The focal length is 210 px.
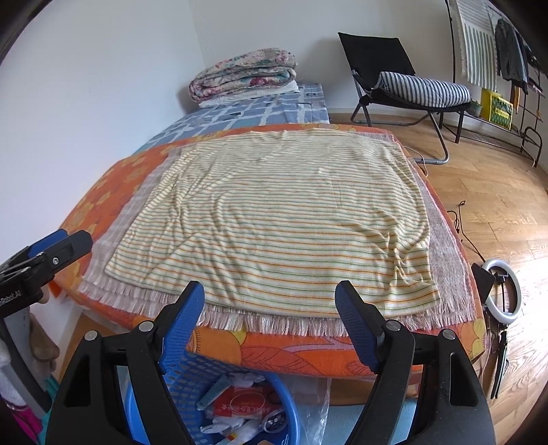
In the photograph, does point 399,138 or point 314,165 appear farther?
point 399,138

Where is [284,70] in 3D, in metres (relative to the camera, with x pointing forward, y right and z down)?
(1.044, 0.092, -0.981)

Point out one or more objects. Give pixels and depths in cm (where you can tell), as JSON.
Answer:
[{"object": "striped yellow cloth", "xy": [281, 223], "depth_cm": 29.7}, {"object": "ring light", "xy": [503, 288]}, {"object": "blue perforated basket", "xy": [192, 383], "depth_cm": 31.2}]

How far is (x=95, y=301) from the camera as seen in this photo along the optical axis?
25.3 cm

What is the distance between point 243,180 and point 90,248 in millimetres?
299

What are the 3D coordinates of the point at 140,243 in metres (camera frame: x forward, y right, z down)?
(0.316, -0.224, 0.028)

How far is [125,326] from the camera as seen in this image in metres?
0.224

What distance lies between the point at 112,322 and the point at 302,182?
403 mm

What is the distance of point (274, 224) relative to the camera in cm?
29.7

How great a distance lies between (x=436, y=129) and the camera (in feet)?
2.956

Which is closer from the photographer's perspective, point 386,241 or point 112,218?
point 386,241

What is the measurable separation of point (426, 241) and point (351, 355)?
17.4 cm

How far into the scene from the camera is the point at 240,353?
189 mm

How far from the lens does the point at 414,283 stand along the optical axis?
0.638 feet

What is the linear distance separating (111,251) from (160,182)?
0.202m

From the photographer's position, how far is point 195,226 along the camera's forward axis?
31.9 centimetres

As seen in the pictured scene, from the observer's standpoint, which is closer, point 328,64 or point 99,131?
point 99,131

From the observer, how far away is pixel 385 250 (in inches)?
9.21
